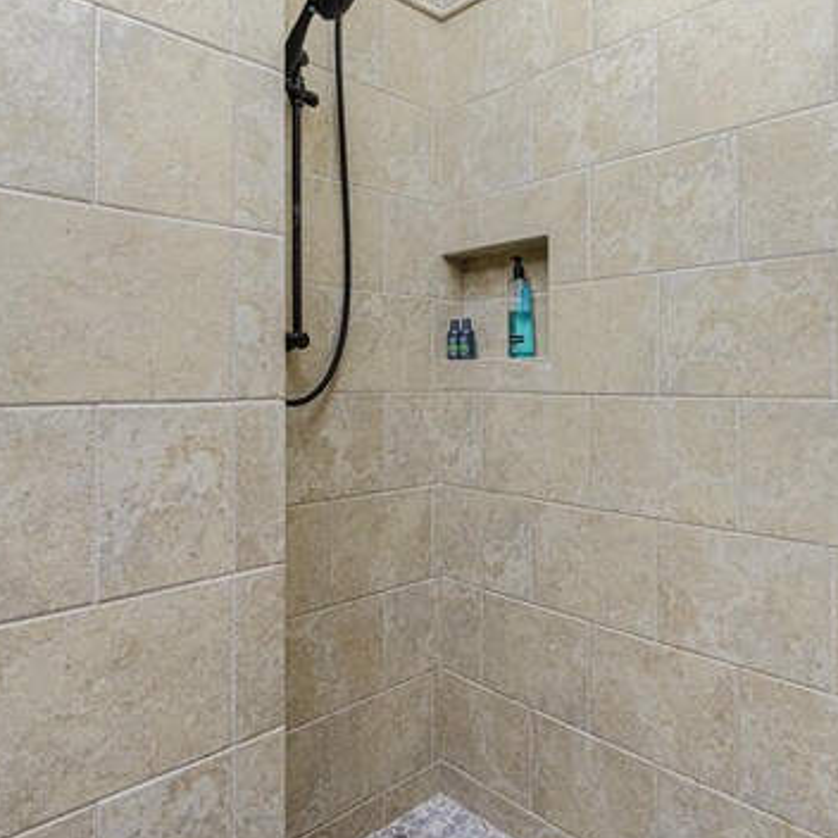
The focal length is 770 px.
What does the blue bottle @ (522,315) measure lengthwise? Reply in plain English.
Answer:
Around 0.19 m, longest side.
